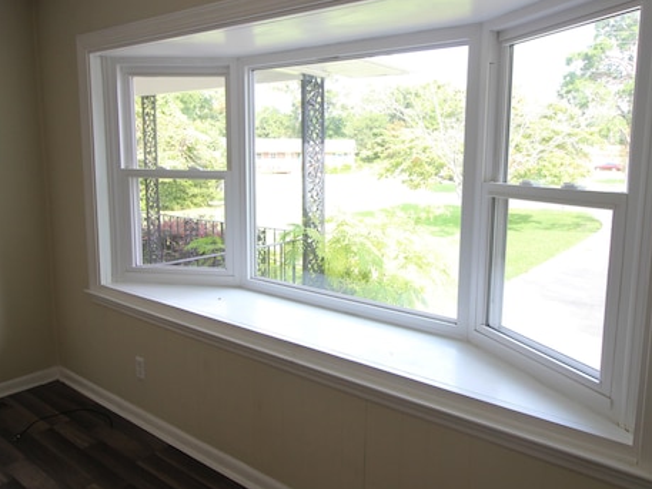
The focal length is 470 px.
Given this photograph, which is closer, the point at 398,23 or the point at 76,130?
the point at 398,23

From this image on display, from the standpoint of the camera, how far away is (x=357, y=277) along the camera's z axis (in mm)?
2355

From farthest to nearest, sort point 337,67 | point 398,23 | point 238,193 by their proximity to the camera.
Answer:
1. point 238,193
2. point 337,67
3. point 398,23

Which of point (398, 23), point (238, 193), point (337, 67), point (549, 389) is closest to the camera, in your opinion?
point (549, 389)

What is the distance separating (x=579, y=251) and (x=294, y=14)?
1.35m

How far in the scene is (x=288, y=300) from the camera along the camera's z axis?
2.59 metres

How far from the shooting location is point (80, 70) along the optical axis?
278 centimetres

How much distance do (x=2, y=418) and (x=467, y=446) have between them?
9.04 feet

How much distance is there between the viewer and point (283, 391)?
2055 mm

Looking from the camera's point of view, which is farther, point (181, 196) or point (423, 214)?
point (181, 196)

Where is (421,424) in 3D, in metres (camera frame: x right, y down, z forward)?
(0.33, 0.62, 1.61)

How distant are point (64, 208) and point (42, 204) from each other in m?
0.22

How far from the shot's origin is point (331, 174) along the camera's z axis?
2.41 meters

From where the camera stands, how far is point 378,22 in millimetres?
1832

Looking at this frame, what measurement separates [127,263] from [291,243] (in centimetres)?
114

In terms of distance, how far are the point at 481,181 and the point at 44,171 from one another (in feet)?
9.30

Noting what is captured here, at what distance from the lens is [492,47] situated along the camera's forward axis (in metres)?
1.72

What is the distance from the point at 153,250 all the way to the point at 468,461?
2.27 metres

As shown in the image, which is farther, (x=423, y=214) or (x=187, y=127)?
(x=187, y=127)

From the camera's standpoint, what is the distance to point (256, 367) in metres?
2.14

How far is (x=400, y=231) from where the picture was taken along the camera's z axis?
216 centimetres

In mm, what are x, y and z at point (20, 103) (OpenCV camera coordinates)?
(-1899, -890, 3045)

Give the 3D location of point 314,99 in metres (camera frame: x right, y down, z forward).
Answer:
(-0.05, -0.77, 2.43)
